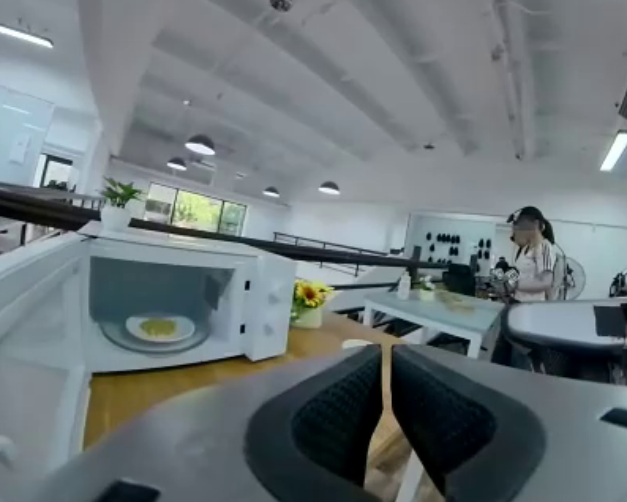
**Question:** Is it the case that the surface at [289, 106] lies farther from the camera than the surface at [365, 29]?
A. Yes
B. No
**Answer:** A. Yes

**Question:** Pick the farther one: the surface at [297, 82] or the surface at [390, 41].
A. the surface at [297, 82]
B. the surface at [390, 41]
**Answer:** A. the surface at [297, 82]

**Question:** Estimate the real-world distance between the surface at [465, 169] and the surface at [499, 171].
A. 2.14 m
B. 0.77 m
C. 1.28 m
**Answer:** B. 0.77 m

